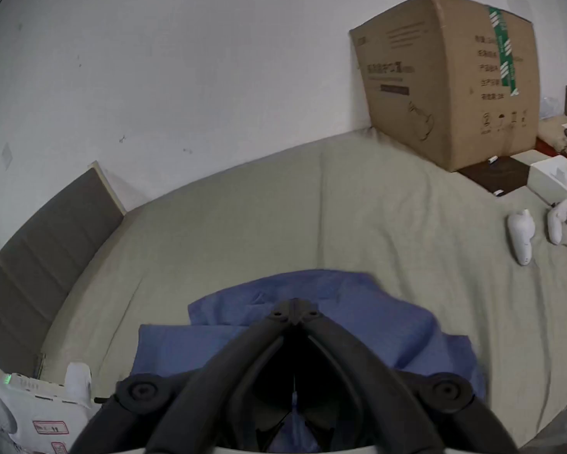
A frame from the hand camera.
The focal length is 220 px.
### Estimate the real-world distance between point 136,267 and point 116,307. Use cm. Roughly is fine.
16 centimeters

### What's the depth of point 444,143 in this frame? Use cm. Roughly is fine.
47 centimeters

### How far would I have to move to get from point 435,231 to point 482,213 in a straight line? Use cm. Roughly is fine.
13 centimeters

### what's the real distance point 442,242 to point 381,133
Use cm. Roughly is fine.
69 centimeters

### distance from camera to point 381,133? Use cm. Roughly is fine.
84 centimeters

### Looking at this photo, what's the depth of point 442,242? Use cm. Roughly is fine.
33 centimeters

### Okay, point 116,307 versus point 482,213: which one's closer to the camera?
point 482,213

